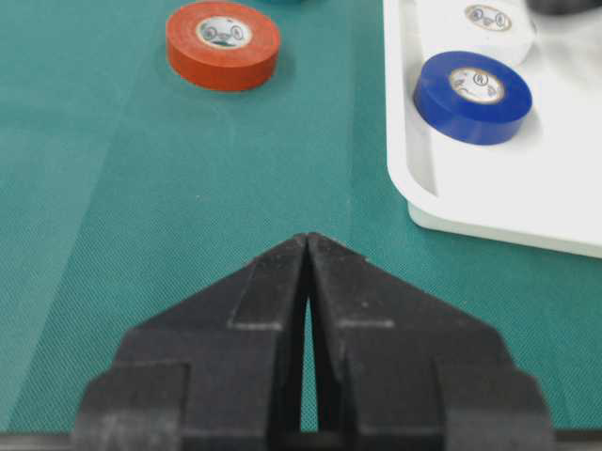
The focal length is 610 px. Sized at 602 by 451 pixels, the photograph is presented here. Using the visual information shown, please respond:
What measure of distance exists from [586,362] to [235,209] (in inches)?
7.68

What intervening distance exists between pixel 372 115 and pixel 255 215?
4.83 inches

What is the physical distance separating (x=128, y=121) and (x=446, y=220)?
0.193 m

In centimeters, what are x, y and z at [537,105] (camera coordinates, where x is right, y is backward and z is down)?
(17.3, -44.0, -9.3)

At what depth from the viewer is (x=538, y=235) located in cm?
30.9

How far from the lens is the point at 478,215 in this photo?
30.4cm

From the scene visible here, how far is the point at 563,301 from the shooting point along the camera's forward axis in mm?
326

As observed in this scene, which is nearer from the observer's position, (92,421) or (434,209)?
(92,421)

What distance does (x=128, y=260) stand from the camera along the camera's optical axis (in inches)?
11.77

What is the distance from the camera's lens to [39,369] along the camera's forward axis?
257 mm

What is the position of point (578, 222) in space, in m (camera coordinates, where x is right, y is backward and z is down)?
(0.170, -0.369, -0.007)

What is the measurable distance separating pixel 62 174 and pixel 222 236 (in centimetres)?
9.4

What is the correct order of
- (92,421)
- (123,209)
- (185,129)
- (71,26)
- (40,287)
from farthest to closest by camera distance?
1. (71,26)
2. (185,129)
3. (123,209)
4. (40,287)
5. (92,421)

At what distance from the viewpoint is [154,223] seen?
1.039ft

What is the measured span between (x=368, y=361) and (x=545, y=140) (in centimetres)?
37.9

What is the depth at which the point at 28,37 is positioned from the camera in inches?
15.64

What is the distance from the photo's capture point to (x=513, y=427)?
78 mm

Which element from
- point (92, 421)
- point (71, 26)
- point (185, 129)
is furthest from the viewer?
point (71, 26)

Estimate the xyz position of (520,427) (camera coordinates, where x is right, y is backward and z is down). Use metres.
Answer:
(0.028, -0.077, 0.024)

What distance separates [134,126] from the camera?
0.361 metres

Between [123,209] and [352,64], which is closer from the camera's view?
[123,209]

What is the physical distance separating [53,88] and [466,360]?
1.148 feet
